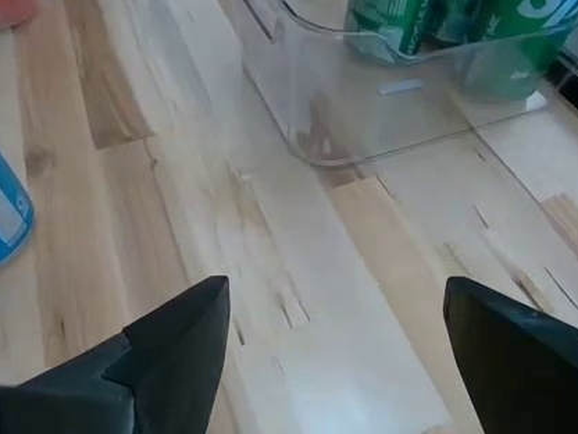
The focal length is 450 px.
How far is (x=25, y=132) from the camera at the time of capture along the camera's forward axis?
0.31m

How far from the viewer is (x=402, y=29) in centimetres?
32.6

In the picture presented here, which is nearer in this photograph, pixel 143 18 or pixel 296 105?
pixel 296 105

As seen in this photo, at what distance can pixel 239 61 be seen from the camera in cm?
36.8

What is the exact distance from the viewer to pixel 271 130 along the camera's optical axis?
32.5 centimetres

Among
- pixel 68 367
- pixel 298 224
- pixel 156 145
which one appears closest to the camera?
pixel 68 367

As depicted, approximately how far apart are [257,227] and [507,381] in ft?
0.67

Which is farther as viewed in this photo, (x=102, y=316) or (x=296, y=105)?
(x=296, y=105)

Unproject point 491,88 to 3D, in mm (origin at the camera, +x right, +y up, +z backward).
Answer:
(141, 90, -314)

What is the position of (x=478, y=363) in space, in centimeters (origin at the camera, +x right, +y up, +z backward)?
(3.8, -2.9, -8.8)

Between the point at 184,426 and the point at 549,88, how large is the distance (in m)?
0.39

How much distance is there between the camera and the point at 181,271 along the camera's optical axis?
0.26 m

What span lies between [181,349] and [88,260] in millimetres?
205

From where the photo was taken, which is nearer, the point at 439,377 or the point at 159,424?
the point at 159,424

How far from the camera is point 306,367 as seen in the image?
22.6cm

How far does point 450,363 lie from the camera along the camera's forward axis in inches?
9.10

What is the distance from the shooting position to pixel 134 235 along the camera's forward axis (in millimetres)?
267

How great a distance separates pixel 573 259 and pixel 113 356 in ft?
0.94

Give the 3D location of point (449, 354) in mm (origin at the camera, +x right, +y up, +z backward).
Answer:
(84, -72, -234)

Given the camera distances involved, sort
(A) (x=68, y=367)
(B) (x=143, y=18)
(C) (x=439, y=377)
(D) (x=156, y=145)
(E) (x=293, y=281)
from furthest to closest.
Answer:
(B) (x=143, y=18) → (D) (x=156, y=145) → (E) (x=293, y=281) → (C) (x=439, y=377) → (A) (x=68, y=367)

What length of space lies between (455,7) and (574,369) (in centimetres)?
34.8

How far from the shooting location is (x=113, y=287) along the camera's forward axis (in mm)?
247

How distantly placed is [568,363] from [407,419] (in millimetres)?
169
